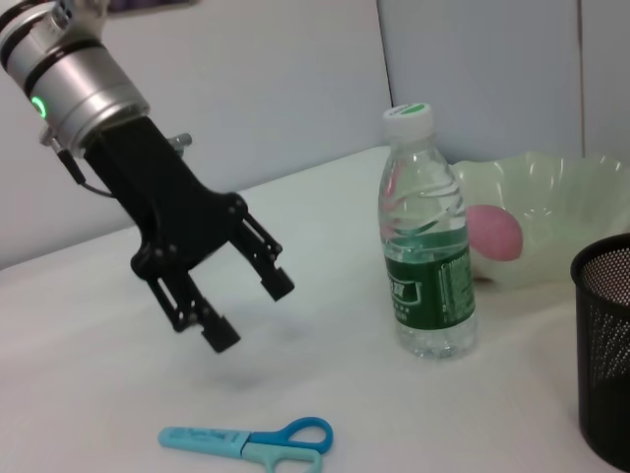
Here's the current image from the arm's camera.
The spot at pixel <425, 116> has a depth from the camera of 15 inches.
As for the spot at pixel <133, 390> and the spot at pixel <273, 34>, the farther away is the spot at pixel <273, 34>.
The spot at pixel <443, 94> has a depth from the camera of 31 inches.
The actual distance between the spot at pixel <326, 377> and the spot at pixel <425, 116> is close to 8 inches.
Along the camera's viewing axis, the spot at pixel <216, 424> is 16 inches out.
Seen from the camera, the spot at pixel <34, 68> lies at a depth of 14 inches.
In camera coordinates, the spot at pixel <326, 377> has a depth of 17 inches.
